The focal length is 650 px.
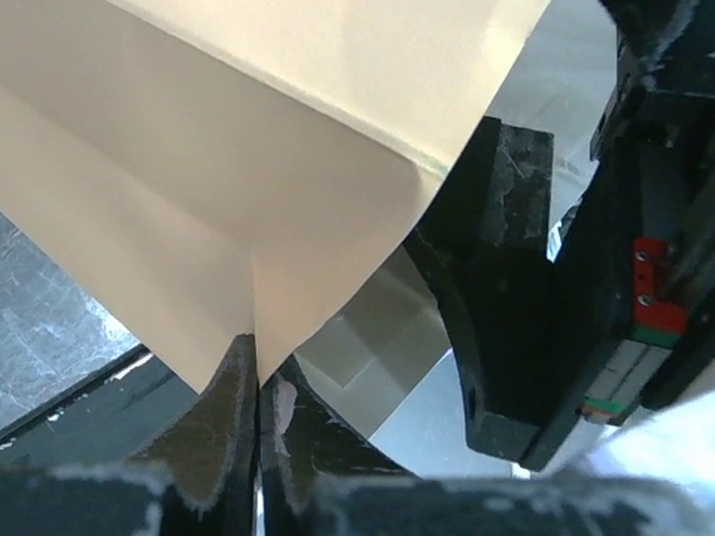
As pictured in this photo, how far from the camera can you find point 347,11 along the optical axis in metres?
0.085

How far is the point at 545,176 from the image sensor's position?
192 millimetres

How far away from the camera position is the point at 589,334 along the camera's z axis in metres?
0.123

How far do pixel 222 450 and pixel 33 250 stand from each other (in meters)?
0.262

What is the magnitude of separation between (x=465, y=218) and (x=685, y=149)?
0.180ft

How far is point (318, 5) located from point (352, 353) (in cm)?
11.6

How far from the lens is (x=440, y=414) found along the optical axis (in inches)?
18.93

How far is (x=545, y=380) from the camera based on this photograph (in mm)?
146

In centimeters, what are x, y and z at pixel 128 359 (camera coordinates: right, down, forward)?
(-12.3, 4.9, 33.3)

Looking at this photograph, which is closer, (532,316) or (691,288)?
(691,288)

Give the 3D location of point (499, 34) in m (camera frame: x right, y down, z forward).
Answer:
(0.017, -0.029, 0.082)

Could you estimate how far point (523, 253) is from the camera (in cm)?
17.1

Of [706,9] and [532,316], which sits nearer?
[706,9]

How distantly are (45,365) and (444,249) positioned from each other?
9.03 inches

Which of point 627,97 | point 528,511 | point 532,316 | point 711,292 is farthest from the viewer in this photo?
point 532,316

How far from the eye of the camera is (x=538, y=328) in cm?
15.8

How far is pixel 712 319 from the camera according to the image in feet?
0.339

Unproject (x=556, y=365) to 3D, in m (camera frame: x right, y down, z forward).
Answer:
(0.041, 0.020, 0.142)

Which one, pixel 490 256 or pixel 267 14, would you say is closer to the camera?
pixel 267 14

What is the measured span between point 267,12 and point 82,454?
29.4 cm

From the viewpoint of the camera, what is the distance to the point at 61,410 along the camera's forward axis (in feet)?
1.015

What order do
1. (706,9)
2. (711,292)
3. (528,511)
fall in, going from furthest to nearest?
(711,292)
(706,9)
(528,511)
